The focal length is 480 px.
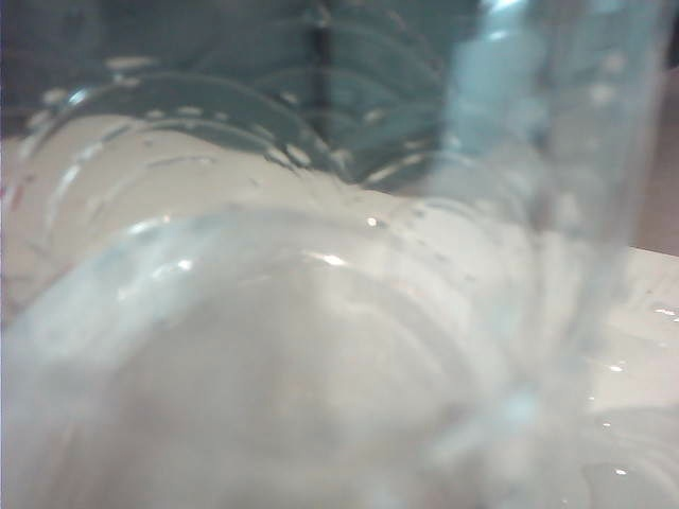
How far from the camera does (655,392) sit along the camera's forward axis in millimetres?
218

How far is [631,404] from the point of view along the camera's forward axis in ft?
0.697

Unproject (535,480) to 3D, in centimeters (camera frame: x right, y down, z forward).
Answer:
(7.1, 8.5, 18.1)

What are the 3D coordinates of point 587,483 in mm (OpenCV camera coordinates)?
(90, 86, 180)

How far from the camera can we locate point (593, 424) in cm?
20.3

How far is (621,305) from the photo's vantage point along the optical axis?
0.892 feet

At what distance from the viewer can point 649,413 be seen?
0.684 feet

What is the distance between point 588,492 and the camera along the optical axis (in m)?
0.177

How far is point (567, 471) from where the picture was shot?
0.606 ft

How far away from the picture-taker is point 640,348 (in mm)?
242

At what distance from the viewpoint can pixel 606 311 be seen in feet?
0.876
